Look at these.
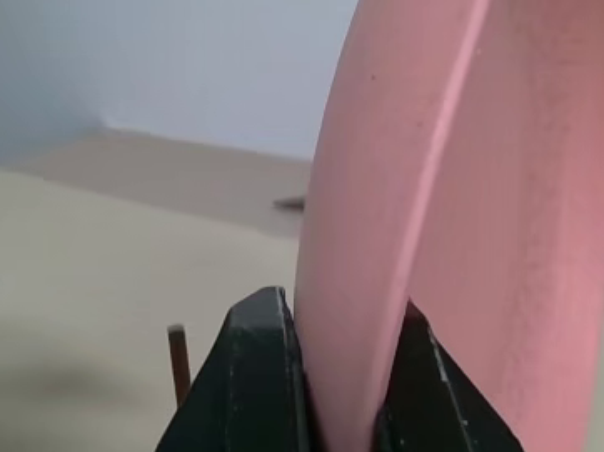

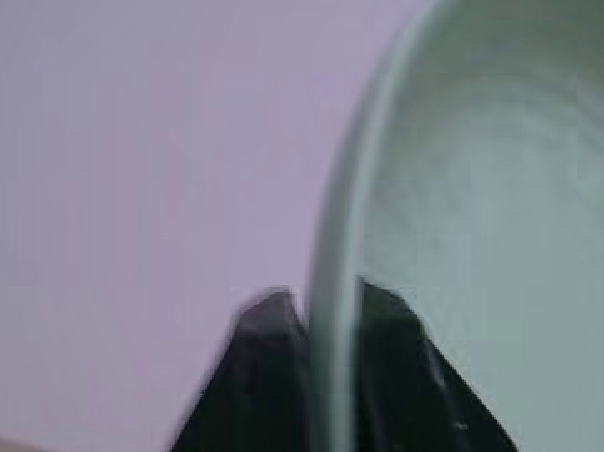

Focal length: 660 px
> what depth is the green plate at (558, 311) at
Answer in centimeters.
14.7 centimetres
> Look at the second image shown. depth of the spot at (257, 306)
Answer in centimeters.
7.9 centimetres
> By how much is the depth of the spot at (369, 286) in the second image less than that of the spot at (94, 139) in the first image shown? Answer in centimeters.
82.2 centimetres
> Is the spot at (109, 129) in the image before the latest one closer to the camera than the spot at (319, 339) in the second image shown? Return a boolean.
False
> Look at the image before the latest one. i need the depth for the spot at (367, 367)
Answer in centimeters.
6.3 centimetres
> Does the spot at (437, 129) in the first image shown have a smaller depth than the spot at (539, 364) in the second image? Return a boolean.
True
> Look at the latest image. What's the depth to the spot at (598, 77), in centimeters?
15.9 centimetres
